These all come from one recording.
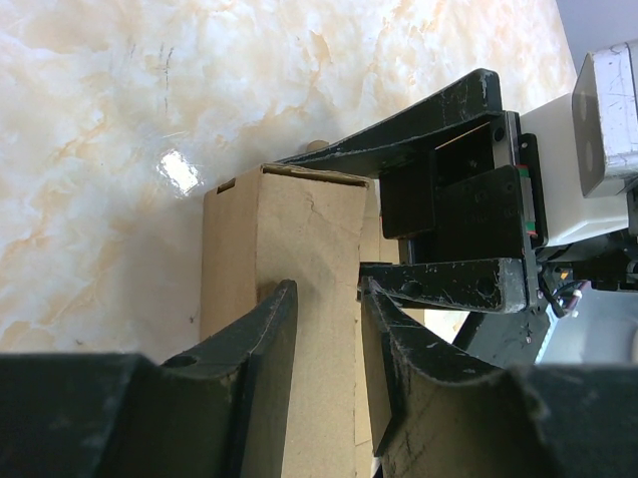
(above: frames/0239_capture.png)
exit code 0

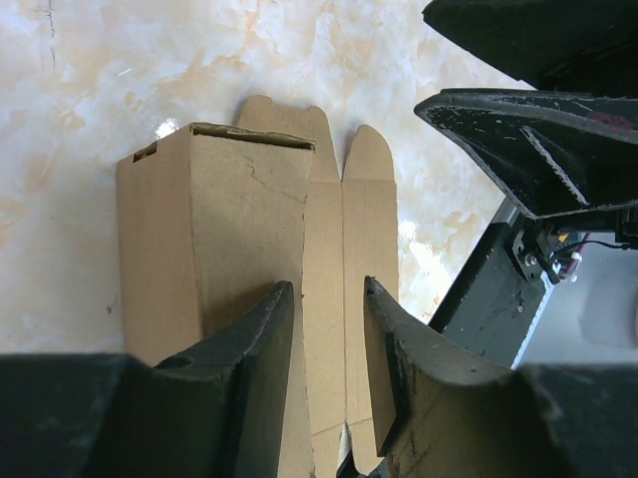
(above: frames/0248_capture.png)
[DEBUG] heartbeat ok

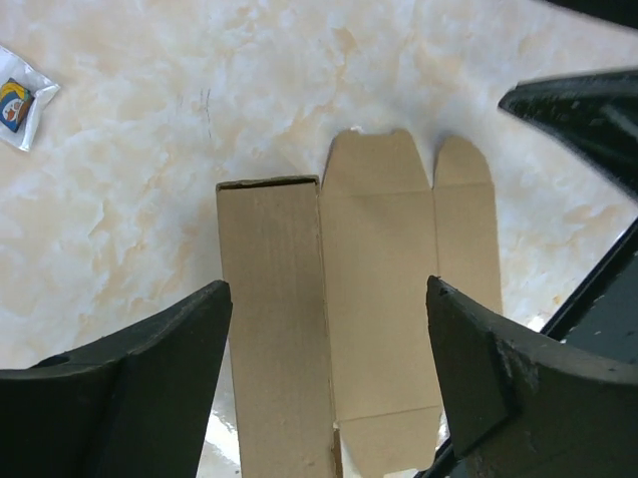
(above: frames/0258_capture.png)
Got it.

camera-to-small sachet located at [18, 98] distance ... 24.6 centimeters
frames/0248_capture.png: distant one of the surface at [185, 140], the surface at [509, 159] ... the surface at [509, 159]
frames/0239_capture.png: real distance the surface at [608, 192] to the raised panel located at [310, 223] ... 10.8 centimeters
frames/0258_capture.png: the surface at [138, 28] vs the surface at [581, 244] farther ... the surface at [581, 244]
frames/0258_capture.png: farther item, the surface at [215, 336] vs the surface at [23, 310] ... the surface at [23, 310]
